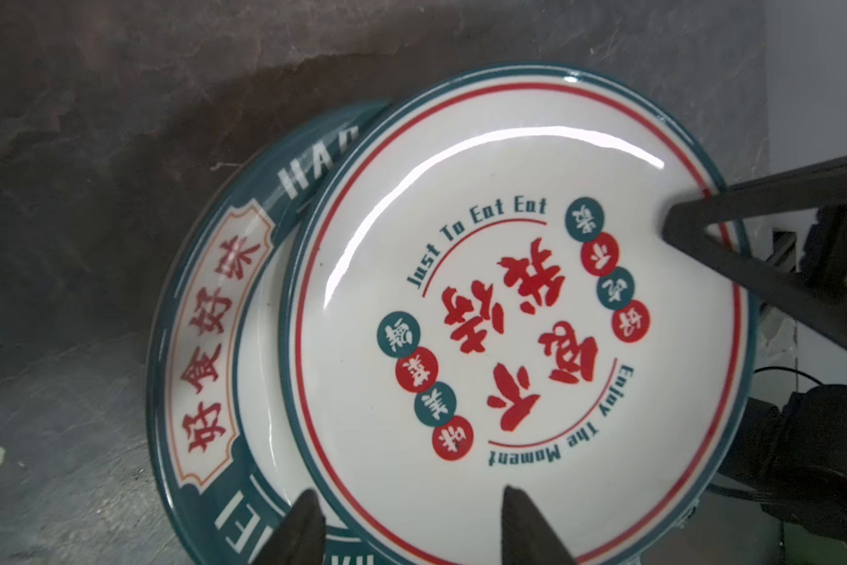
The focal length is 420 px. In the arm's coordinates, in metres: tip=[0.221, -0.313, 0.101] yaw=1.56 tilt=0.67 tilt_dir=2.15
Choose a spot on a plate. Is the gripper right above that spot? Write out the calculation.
Plate: at (508, 344)
Going straight down, the gripper lands at: (305, 402)
Gap right in the picture ≈ 0.086 m
Gap up in the picture ≈ 0.010 m
Picture right, in the arm's axes = (cos(yaw), sin(yaw)) = (cos(1.56), sin(1.56)) = (0.011, 1.000)
Picture up, in the arm's axes = (-sin(yaw), cos(yaw)) = (-1.000, 0.011)
Move = gap right × picture right + gap up × picture up = 0.086 × (0.011, 1.000) + 0.010 × (-1.000, 0.011) = (-0.009, 0.086) m
Target = tip + move = (0.221, -0.313) + (-0.009, 0.086) = (0.212, -0.227) m
Length of the move = √((-0.009)² + 0.086²) = 0.086 m
Lined up (within 0.02 m)? 0.086 ≥ 0.02, so no
